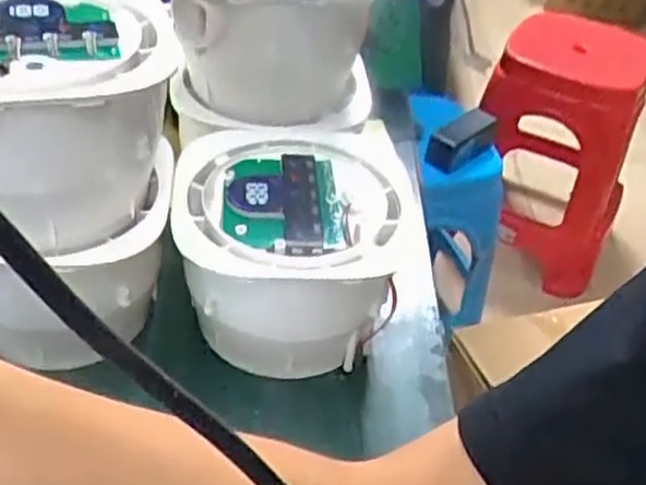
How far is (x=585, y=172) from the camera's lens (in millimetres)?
1628

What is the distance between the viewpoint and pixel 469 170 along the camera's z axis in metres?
1.278

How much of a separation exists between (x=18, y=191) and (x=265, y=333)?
6.00 inches

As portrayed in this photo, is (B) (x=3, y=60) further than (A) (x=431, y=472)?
Yes

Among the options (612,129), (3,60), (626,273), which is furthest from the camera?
(626,273)

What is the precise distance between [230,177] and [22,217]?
0.428ft

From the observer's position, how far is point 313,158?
1.576ft

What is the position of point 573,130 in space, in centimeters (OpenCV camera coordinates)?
(49.0, -21.9, 155.1)

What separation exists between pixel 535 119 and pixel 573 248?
31.4cm

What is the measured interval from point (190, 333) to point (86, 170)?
0.484ft

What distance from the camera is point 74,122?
347 millimetres

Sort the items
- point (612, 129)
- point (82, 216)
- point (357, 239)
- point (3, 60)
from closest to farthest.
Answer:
point (3, 60), point (82, 216), point (357, 239), point (612, 129)

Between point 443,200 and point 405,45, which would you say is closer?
point 405,45

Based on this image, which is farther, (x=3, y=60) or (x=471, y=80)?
(x=471, y=80)

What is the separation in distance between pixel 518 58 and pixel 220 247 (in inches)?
52.80

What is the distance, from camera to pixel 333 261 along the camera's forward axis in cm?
41.3

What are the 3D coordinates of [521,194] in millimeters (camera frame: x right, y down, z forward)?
(493, -118, 1968)

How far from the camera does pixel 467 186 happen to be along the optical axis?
1.357 meters

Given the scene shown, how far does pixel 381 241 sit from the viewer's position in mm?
434

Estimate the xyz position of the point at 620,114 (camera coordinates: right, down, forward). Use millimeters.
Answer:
(588, -254, 1570)

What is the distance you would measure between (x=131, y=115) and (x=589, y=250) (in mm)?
1510

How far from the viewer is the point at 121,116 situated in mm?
360

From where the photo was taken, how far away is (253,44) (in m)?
0.473
